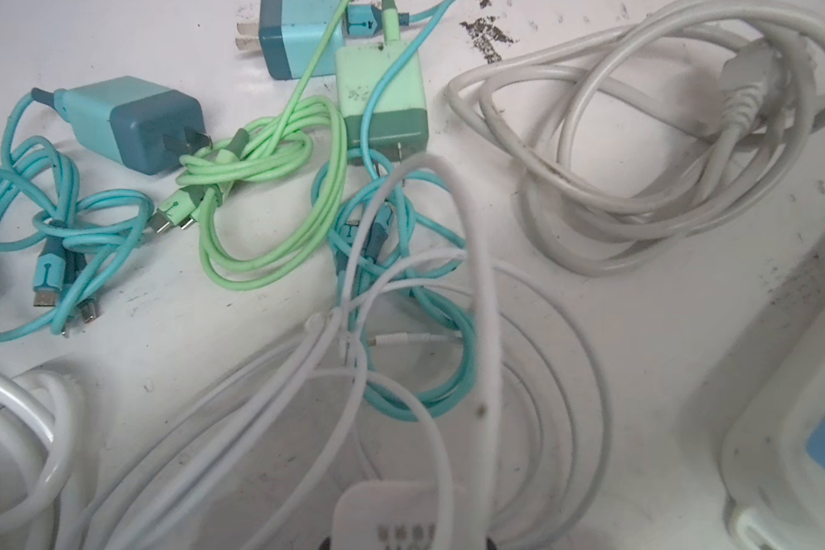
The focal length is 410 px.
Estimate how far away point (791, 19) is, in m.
0.158
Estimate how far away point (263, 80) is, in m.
0.242
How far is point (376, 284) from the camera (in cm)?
15.8
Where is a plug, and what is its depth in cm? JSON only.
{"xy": [138, 122], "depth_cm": 18.1}
